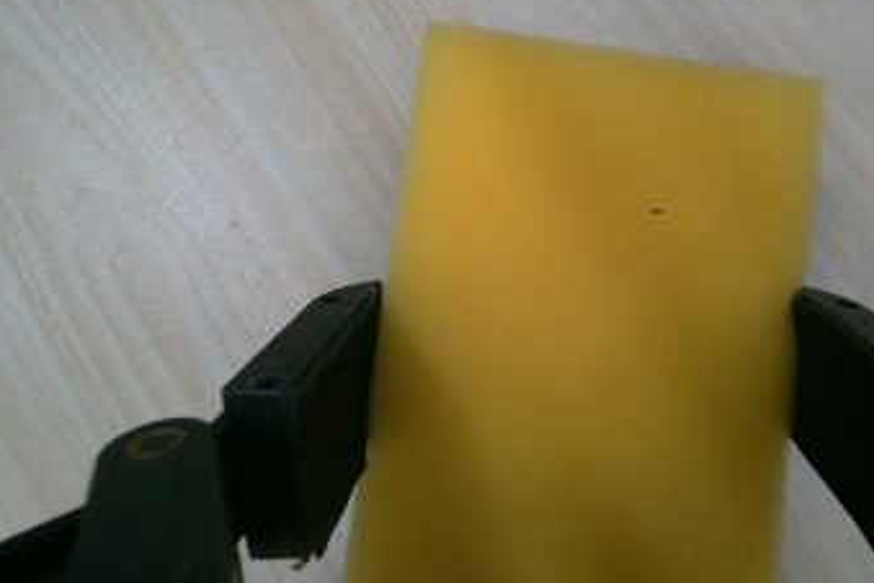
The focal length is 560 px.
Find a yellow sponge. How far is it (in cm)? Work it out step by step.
Position in the image: (586, 367)
Opposite edges: (385, 302), (791, 359)
Span in the image = sqrt((791 - 385)^2 + (359 - 302)^2) = 410 px
Physical span: about 5.9 cm
Depth = focal length * physical span / span in the image = 560 * 5.9 / 410 = 8.1 cm
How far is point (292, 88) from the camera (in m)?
0.13
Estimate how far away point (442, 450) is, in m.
0.08
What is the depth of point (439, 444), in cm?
7.7
